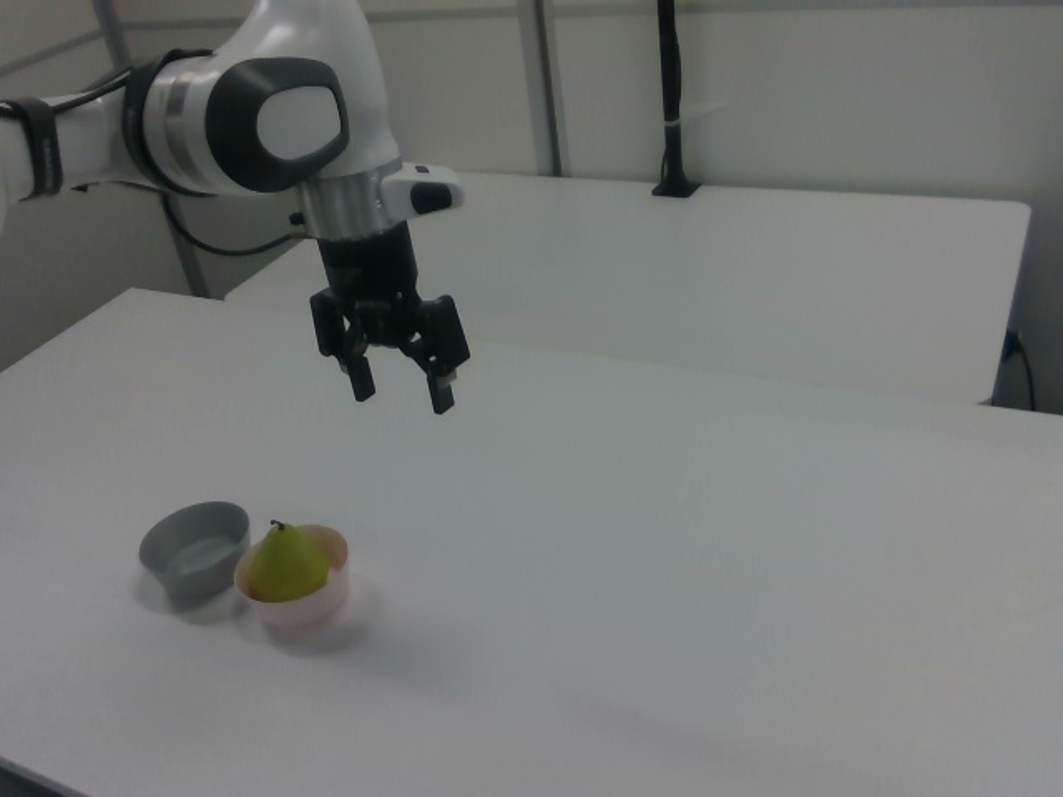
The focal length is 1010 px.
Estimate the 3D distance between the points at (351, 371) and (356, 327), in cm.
5.8
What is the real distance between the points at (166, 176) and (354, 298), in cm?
16.8
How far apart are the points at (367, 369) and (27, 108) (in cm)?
35.1
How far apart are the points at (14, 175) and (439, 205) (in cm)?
30.1
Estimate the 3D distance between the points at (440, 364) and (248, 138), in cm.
24.4
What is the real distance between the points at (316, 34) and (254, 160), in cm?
11.0
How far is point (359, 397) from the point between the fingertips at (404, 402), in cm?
4.5
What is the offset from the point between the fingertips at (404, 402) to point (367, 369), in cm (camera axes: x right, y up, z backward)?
-3.6, 3.0, -1.9
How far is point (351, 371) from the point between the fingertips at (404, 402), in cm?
5.6
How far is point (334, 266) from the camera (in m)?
0.811
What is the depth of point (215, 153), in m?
0.675
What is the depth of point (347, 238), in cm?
80.0
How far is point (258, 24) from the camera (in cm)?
70.8
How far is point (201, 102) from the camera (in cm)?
67.0
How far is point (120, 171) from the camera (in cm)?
73.7
